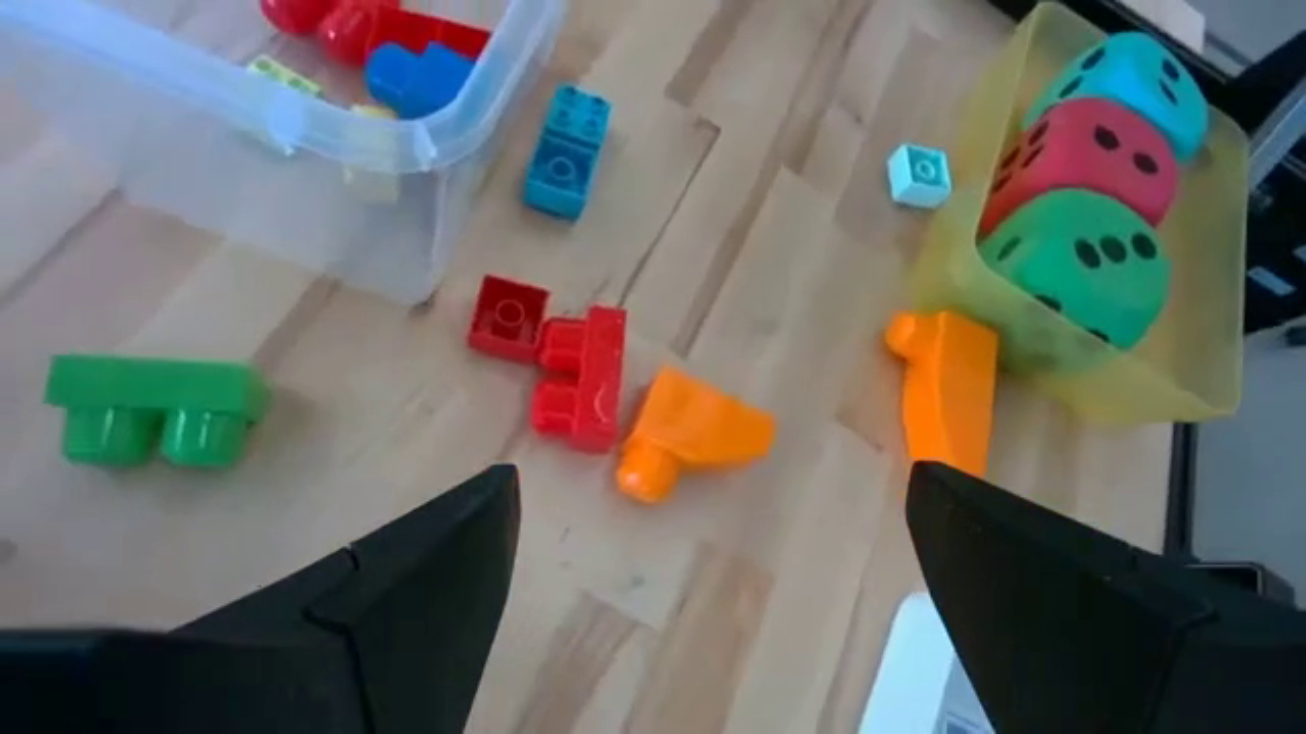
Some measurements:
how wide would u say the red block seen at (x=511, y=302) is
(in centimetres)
That'd be about 3.1 cm.

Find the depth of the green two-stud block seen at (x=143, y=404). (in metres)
It's about 0.246 m away.

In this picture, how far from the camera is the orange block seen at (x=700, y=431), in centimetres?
30.6 cm.

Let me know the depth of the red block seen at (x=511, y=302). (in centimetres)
Depth: 31.1 cm.

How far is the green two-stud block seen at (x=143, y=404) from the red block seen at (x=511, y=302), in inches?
Straight line: 5.8 in.

